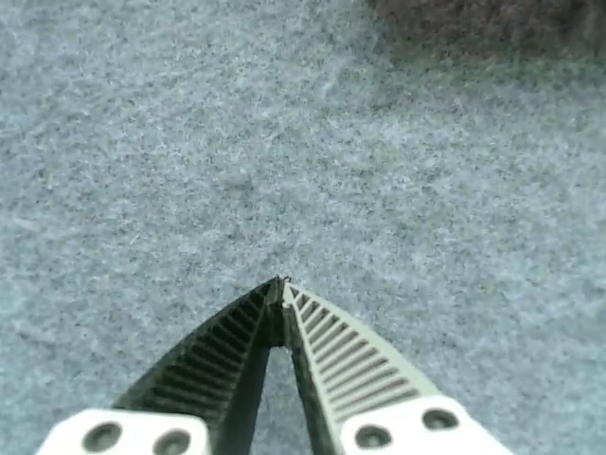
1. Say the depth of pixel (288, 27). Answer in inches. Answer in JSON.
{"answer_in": 6.0}
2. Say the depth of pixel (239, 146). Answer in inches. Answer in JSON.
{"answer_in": 5.8}
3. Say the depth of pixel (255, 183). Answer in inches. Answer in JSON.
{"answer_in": 5.7}
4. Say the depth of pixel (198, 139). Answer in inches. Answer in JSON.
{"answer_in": 5.8}
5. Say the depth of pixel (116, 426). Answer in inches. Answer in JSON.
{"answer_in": 2.8}
